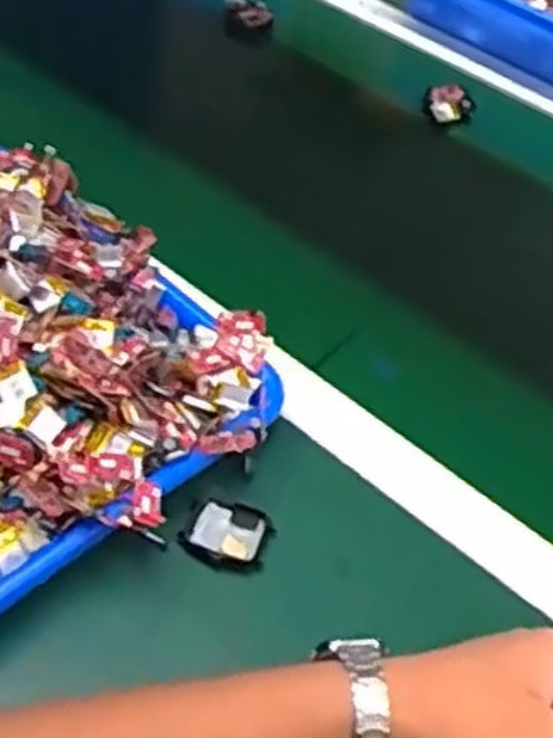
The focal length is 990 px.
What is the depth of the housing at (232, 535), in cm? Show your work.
Endpoints: (180, 532), (258, 567)
Physical size ≈ 4.8 cm
Size in the image = √((258 - 180)² + (567 - 532)²) = 85 px
Depth = focal length × physical size / size in the image = 990 × 4.8 / 85 = 55.9 cm
